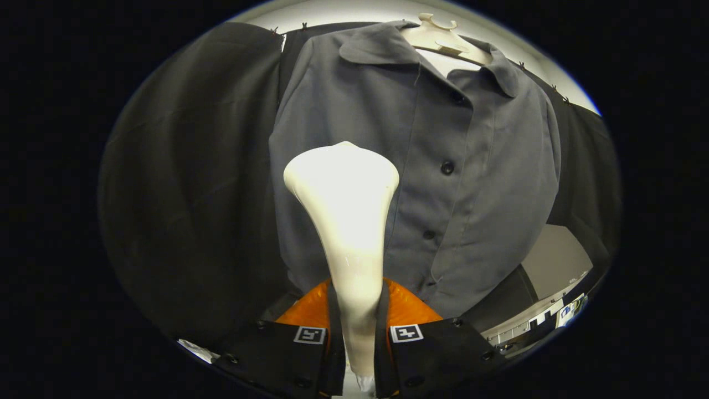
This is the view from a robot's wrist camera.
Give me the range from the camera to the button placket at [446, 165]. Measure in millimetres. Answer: 190 millimetres, roughly.
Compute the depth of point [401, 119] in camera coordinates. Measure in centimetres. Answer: About 18.8 centimetres from the camera.
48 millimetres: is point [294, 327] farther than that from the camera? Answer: yes
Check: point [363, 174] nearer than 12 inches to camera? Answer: yes
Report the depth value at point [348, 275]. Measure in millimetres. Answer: Looks like 108 millimetres.
